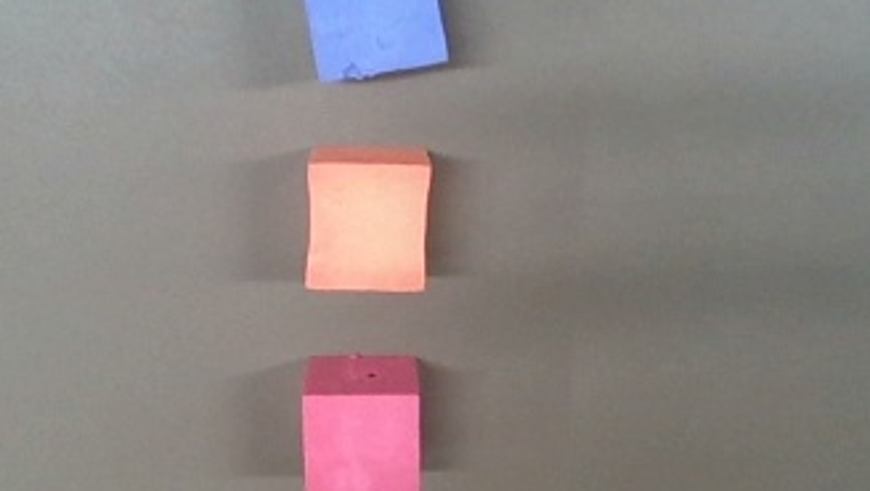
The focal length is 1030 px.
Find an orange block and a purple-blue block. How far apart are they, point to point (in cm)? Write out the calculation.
Orange block: at (367, 189), depth ≈ 49.9 cm
Purple-blue block: at (372, 3), depth ≈ 47.5 cm
Offset across the image ≈ 8.4 cm
Depth offset = 49.9 - 47.5 = 2.4 cm
Straight-line distance = √(offset across the image² + depth offset²) = √(8.4² + 2.4²) = 8.7 cm
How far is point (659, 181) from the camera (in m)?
0.556
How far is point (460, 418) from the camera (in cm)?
58.9
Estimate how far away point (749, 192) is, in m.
0.557
